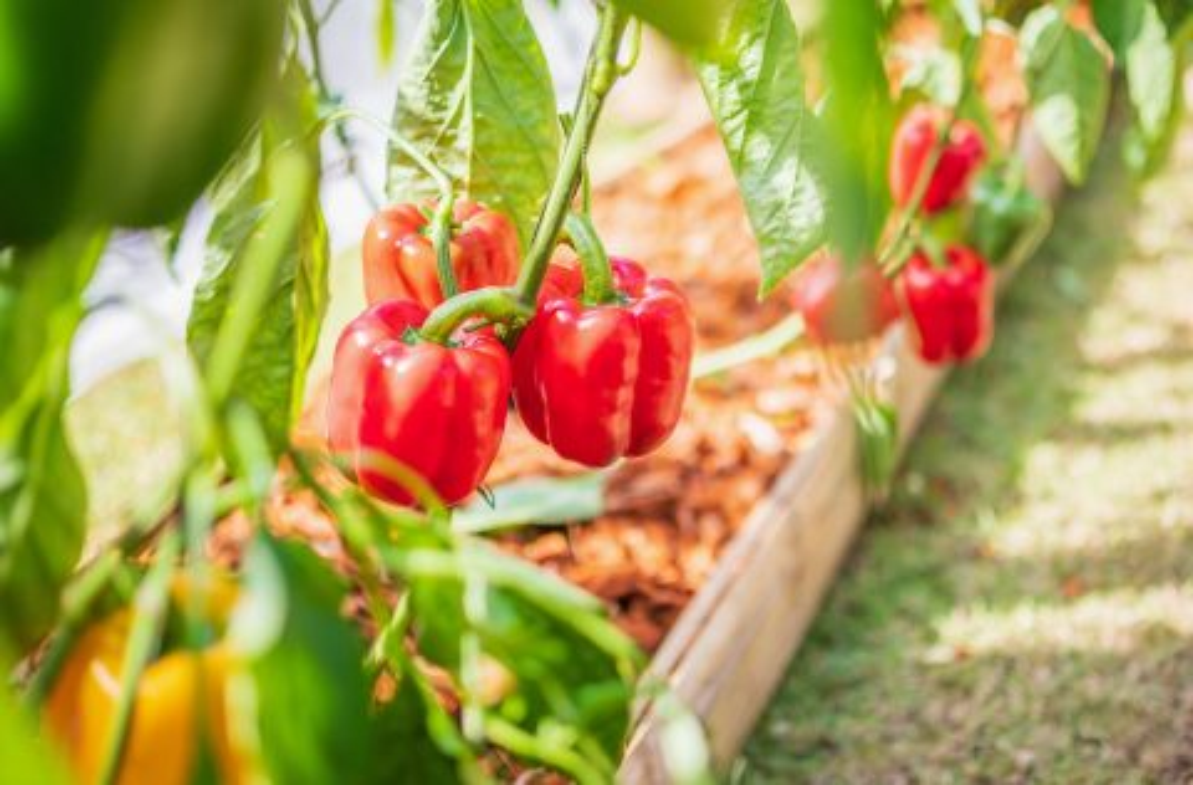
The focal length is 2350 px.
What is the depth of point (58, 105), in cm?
62.9
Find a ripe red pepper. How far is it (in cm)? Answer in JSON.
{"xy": [416, 403], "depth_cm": 101.5}
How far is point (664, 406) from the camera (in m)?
1.13
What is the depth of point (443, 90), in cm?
109.7
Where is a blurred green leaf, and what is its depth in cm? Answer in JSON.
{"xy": [292, 281], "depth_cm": 103.3}
